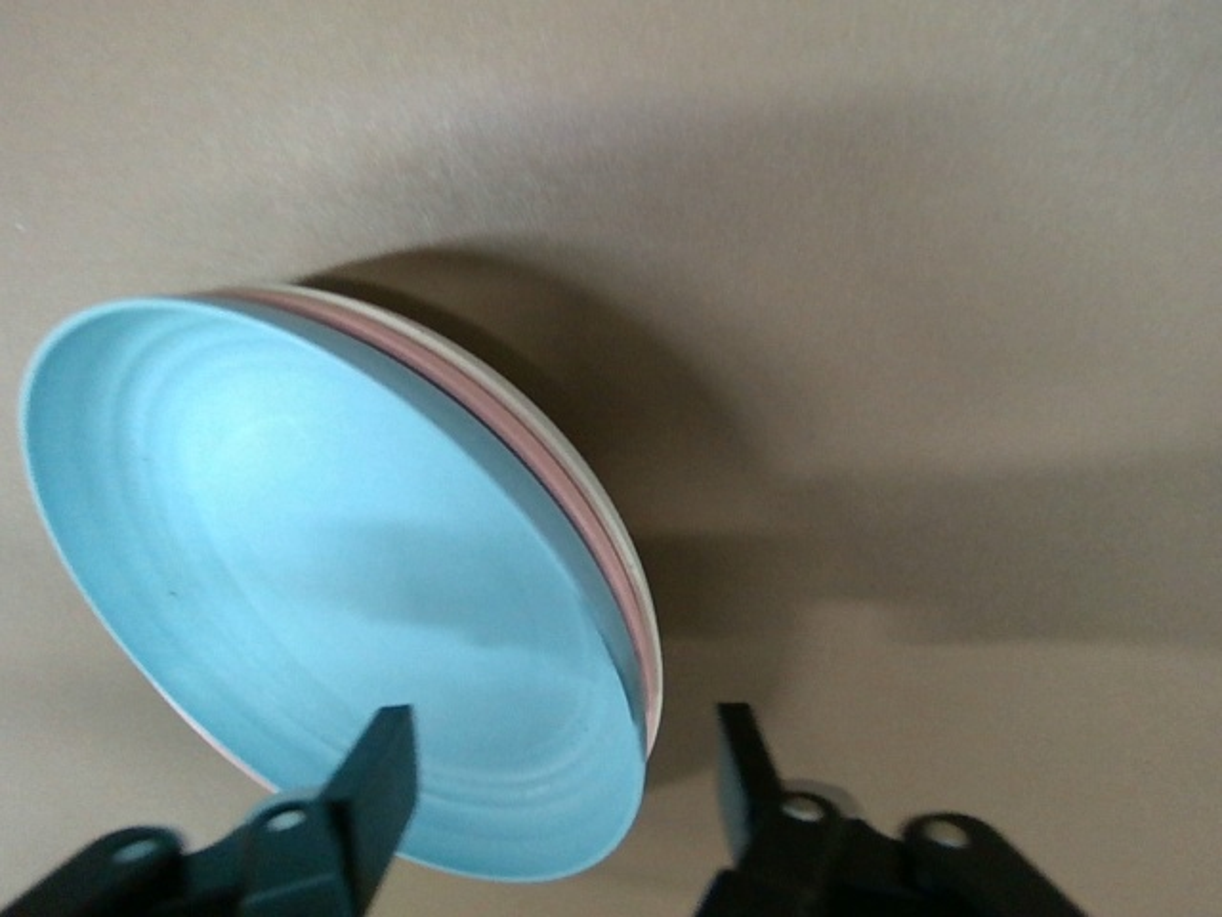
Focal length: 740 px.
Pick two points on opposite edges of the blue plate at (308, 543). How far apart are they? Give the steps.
Real size: about 18.2 cm
Opposite edges: (63, 327), (623, 831)
Apparent size = sqrt((623 - 63)^2 + (831 - 327)^2) = 753 px
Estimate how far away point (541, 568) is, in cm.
18.8
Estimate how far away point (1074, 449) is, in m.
0.157
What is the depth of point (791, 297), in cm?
16.3
